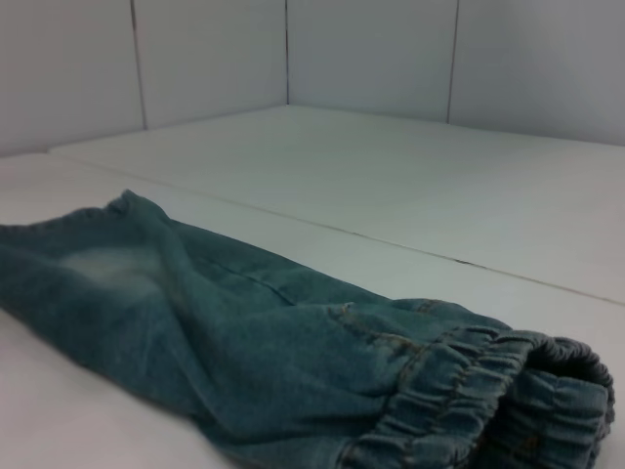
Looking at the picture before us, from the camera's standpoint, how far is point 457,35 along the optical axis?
3.379ft

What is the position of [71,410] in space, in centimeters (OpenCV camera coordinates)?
(-13.1, 9.3, 31.7)

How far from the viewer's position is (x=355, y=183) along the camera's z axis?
74.7 cm

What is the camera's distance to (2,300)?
1.407 ft

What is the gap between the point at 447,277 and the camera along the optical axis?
18.93 inches

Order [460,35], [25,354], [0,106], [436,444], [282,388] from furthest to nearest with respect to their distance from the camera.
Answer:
[460,35] > [0,106] > [25,354] > [282,388] > [436,444]

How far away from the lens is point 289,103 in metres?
1.274

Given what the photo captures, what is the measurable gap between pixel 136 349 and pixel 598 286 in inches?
13.63

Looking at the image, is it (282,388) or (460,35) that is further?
(460,35)

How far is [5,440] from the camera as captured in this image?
29.5cm

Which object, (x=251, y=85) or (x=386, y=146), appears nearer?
(x=386, y=146)

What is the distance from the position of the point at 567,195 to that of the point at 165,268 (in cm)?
48.8

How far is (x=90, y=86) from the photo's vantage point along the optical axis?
0.927 m

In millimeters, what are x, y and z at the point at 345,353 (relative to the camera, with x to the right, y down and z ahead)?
(12, 55, 279)

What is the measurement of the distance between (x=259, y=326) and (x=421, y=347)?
0.091 meters

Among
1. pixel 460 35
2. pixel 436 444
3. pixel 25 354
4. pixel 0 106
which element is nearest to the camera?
pixel 436 444

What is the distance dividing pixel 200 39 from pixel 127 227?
63.7cm

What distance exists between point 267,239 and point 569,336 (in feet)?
0.913

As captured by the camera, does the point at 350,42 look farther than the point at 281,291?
Yes

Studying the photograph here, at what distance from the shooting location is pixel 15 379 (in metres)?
0.345

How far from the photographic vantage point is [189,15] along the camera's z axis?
102.7 centimetres

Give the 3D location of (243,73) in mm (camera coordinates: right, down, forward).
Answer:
(-147, -317, 1161)

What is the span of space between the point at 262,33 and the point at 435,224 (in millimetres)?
718
